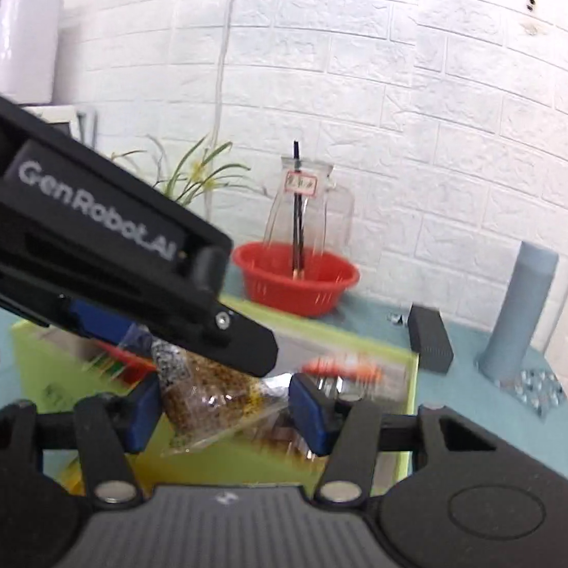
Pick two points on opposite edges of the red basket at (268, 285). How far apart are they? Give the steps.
True span ≈ 14.2 cm
Edges: (241, 270), (345, 289)
Span in pixels = √((345 − 241)² + (289 − 270)²) = 106 px
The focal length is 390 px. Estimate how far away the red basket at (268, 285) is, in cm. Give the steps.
Distance from the camera = focal length × true span / span in pixels = 390 × 14.2 / 106 = 52.2 cm
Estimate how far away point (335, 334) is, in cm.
31.5
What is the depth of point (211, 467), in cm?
19.6
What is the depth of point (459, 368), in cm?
44.1
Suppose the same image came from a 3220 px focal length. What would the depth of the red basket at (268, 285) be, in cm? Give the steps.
Distance from the camera = focal length × true span / span in pixels = 3220 × 14.2 / 106 = 431.4 cm
